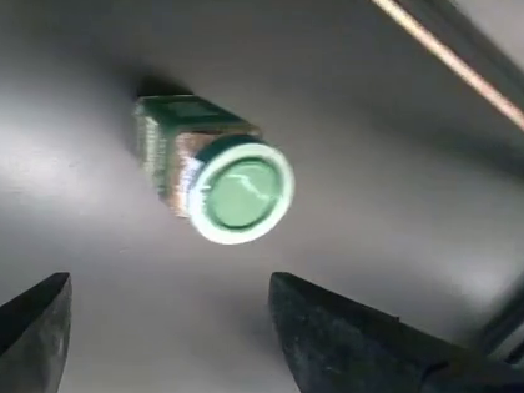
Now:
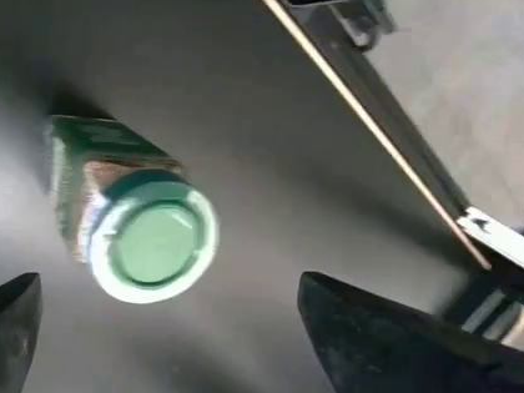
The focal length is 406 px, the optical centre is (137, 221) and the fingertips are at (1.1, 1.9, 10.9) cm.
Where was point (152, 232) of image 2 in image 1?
[238, 185]
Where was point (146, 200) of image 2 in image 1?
[230, 160]
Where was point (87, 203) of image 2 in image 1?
[183, 168]
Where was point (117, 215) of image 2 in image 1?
[208, 174]
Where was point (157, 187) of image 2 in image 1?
[238, 149]
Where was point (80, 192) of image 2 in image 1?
[176, 160]
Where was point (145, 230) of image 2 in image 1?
[231, 184]
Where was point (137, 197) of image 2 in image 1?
[223, 158]
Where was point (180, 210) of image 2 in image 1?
[259, 165]
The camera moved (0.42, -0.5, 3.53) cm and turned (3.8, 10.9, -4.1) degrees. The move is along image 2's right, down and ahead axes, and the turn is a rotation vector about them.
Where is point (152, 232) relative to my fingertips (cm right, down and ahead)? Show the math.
In image 1: (238, 185)
Lens distortion: small
With the camera's turn undone = (238, 185) rotated by (-3.8, -10.9, 4.1) degrees = (160, 217)
Parallax in y = 217 - 232 = -15 px
Pixels from centre = 217 - 221 = -4 px
Depth = (focal length * move down - pixels from centre * move ahead) / parallax = (406 * (-0.5) - (-4) * 3.53) / (-15) = (-203 - (-14.12)) / (-15) = -188.88 / (-15) = 12.6 cm
Right of the camera = (x - centre x) * depth / focal length = (152 - 137) * 12.6 / 406 = 0.5 cm
Down from the camera = (y - centre y) * depth / focal length = (232 - 221) * 12.6 / 406 = 0.3 cm
Offset = (right, down, depth) - fingertips = (0.5, 0.3, 12.6) - (1.1, 1.9, 10.9) = (-0.6, -1.6, 1.7) cm
Would the fingertips close on that exact spot? no
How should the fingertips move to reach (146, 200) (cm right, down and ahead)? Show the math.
In image 1: (230, 160)
Lens distortion: small
With the camera's turn undone = (230, 160) rotated by (-3.8, -10.9, 4.1) degrees = (154, 192)
Parallax in x = 154 - 146 = 8 px, too small to triangulate
Estimated depth: about 12.2 cm
Right of the camera = (x - centre x) * depth / focal length = (146 - 137) * 12.2 / 406 = 0.3 cm
Down from the camera = (y - centre y) * depth / focal length = (200 - 221) * 12.2 / 406 = -0.6 cm
Offset = (right, down, depth) - fingertips = (0.3, -0.6, 12.2) - (1.1, 1.9, 10.9) = (-0.8, -2.5, 1.3) cm
Would the fingertips close on that exact spot? no
